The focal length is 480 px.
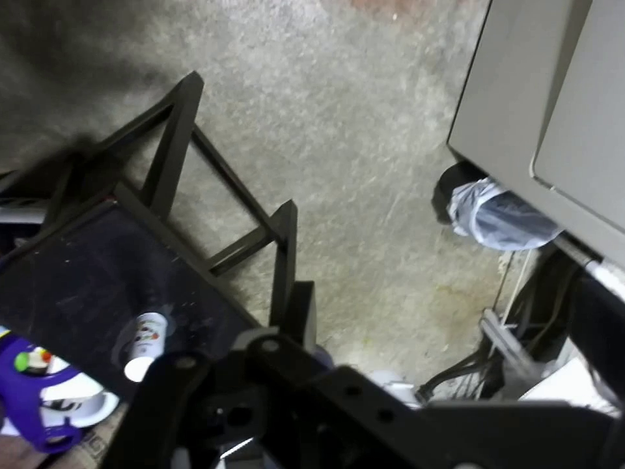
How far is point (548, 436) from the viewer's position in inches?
3.31

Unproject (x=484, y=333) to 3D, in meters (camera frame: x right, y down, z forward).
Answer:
(0.662, 0.384, 1.787)

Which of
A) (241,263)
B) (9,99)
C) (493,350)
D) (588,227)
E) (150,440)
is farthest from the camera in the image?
(493,350)

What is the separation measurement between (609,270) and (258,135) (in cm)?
97.0

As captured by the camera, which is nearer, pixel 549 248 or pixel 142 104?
pixel 142 104

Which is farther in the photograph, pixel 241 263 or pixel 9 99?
pixel 241 263

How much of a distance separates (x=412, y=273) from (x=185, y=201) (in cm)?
75.8

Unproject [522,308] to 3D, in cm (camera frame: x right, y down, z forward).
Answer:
(75.4, 26.6, 165.2)

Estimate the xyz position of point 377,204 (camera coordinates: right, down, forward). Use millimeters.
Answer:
(198, -92, 1437)

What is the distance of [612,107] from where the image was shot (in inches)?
30.42

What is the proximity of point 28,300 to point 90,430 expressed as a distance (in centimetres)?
90.5

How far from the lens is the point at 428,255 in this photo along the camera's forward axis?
1.563 meters

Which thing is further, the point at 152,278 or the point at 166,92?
the point at 166,92

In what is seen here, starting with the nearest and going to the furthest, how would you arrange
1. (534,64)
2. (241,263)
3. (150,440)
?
(150,440) < (534,64) < (241,263)

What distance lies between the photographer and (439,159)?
140.0 cm

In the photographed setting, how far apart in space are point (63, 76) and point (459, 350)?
5.067ft

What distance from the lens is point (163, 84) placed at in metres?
1.186

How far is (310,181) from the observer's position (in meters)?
1.366

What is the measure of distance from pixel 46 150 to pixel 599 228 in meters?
1.233

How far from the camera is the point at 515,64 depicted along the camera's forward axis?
1069 mm

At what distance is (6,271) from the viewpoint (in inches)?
24.15

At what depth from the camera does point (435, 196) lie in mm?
1460

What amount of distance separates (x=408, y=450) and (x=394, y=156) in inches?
52.83
